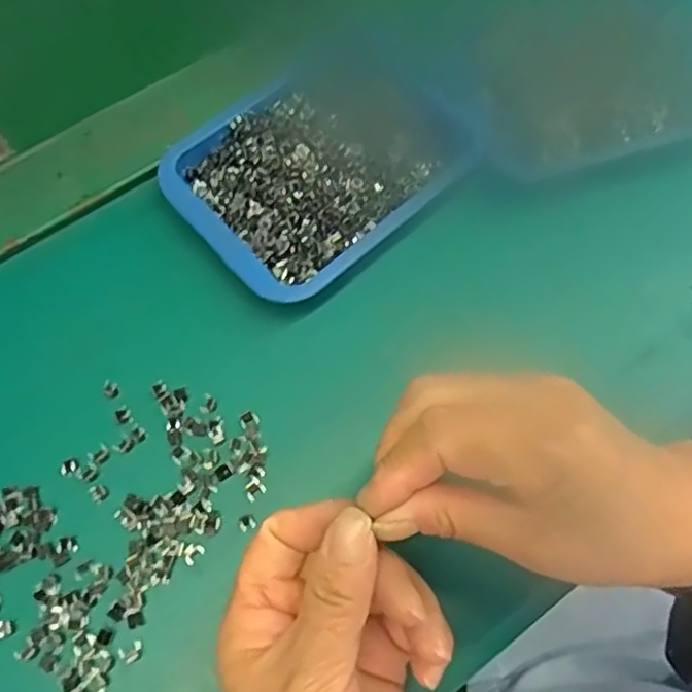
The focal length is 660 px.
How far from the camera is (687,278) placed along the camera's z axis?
0.35 meters

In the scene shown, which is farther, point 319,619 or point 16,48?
point 16,48

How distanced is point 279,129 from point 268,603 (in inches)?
9.72

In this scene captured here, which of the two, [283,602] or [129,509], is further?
[129,509]

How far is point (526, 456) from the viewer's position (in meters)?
0.20

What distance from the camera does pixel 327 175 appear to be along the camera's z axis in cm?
34.9

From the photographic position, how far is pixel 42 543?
0.30 meters

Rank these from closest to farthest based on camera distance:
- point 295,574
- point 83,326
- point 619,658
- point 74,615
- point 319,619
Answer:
1. point 319,619
2. point 295,574
3. point 74,615
4. point 83,326
5. point 619,658

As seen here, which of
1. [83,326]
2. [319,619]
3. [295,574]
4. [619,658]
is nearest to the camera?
[319,619]

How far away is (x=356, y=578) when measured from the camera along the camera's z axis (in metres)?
0.22

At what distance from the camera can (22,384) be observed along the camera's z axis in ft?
1.08

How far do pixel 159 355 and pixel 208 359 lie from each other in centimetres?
2.5

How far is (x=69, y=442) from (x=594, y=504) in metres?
0.24

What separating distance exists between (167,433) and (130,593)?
7.3 centimetres

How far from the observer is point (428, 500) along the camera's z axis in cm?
22.4

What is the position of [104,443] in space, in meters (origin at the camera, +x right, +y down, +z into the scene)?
(-0.116, 0.047, 0.317)

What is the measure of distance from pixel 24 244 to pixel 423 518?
265 millimetres

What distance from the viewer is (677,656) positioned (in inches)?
10.44

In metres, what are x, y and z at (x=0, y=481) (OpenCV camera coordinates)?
(-0.162, 0.063, 0.310)

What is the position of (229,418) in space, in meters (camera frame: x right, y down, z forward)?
(-0.057, 0.035, 0.322)

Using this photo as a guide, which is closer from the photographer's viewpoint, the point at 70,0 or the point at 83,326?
the point at 83,326

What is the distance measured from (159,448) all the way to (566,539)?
7.56 inches

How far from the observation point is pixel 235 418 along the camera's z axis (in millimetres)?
322
